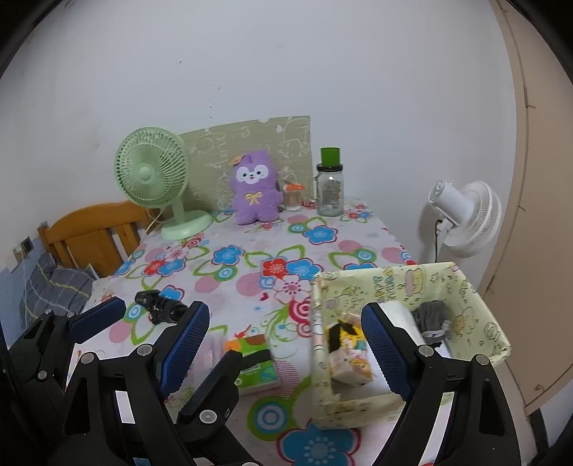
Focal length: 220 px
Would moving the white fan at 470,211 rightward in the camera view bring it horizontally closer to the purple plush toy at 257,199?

no

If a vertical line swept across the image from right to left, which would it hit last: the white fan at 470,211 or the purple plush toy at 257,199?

the purple plush toy

